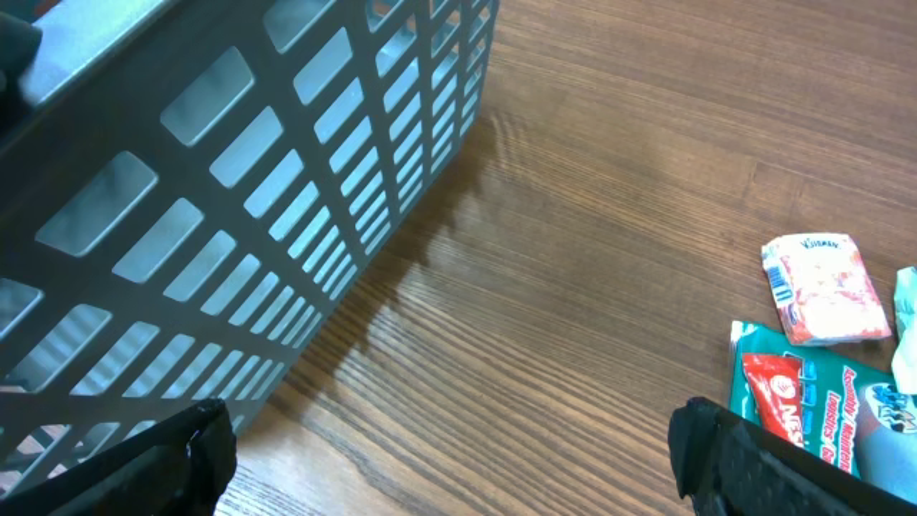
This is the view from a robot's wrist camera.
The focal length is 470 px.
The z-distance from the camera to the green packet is 29 cm.
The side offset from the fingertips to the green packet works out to 25 cm to the right.
